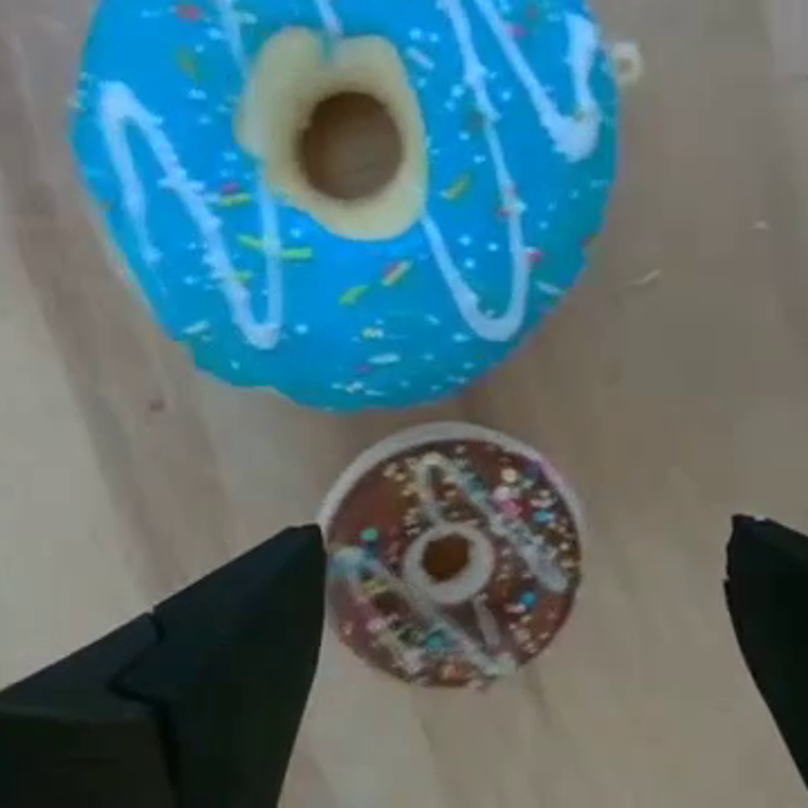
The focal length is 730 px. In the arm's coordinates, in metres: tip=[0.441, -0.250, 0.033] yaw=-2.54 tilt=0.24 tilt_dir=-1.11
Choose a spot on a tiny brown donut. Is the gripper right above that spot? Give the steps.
Tiny brown donut: pixel (452, 557)
Where the gripper would land: (505, 504)
Gap right in the picture ≈ -0.010 m
Gap up in the picture ≈ -0.010 m
Picture right, in the arm's axes = (cos(yaw), sin(yaw)) = (cos(-2.54), sin(-2.54)) = (-0.824, -0.566)
Picture up, in the arm's axes = (-sin(yaw), cos(yaw)) = (0.566, -0.824)
Move = gap right · picture right + gap up · picture up = -0.010 · (-0.824, -0.566) + (-0.010) · (0.566, -0.824) = (0.003, 0.014) m
Target = tip + move = (0.441, -0.250) + (0.003, 0.014) = (0.444, -0.236) m
Length of the move = √(0.003² + 0.014²) = 0.014 m
Lined up (within 0.02 m)? 0.014 < 0.02, so yes
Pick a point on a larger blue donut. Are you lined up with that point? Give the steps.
Larger blue donut: pixel (346, 189)
Where the gripper would land: (505, 504)
Gap right in the picture ≈ -0.027 m
Gap up in the picture ≈ 0.054 m
Picture right, in the arm's axes = (cos(yaw), sin(yaw)) = (cos(-2.54), sin(-2.54)) = (-0.824, -0.566)
Picture up, in the arm's axes = (-sin(yaw), cos(yaw)) = (0.566, -0.824)
Move = gap right · picture right + gap up · picture up = -0.027 · (-0.824, -0.566) + 0.054 · (0.566, -0.824) = (0.053, -0.029) m
Target = tip + move = (0.441, -0.250) + (0.053, -0.029) = (0.494, -0.279) m
Length of the move = √(0.053² + (-0.029)²) = 0.060 m
Lined up (within 0.02 m)? 0.060 ≥ 0.02, so no
